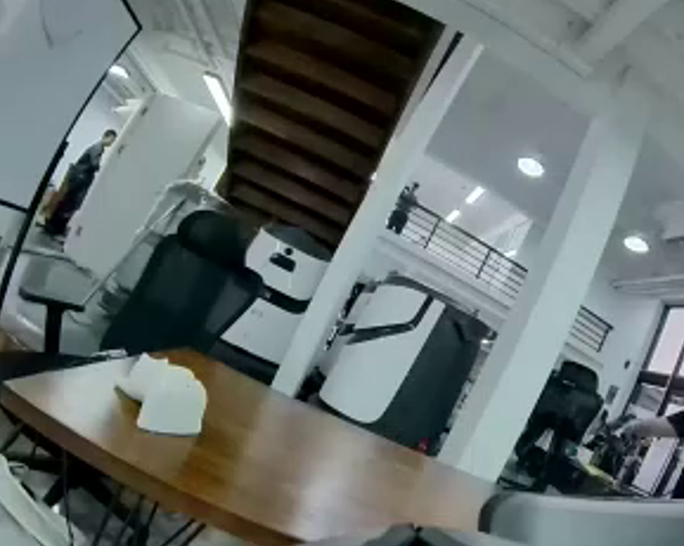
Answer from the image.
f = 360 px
### How far from the camera would you say the surface at (512,379) is, in feet? Leave out the unit.
4.4

### The surface at (467,55) is further than the surface at (495,343) by how much, in feet? Leave out the unit.
0.9

### What depth would a depth sensor at the camera report for the surface at (396,351), in feet? Leave out the unit.
6.0

### Estimate depth: the surface at (159,109). Give it in feet. Leave out the unit.
12.2

### Estimate how far from the lens the surface at (363,157) is. Give it in feet. Leave out the unit.
9.7

